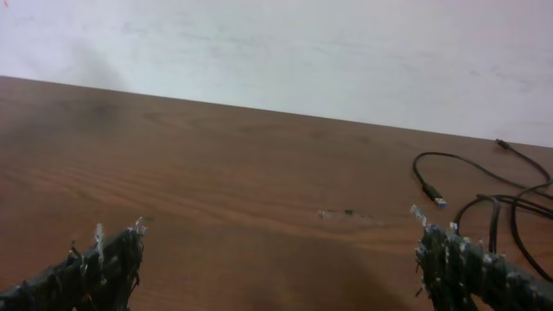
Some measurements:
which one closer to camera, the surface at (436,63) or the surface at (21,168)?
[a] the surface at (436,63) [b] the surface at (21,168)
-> b
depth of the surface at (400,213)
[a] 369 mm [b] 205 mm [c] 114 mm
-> a
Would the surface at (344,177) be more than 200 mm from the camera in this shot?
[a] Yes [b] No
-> a
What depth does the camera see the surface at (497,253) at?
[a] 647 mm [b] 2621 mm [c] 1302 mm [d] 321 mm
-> d
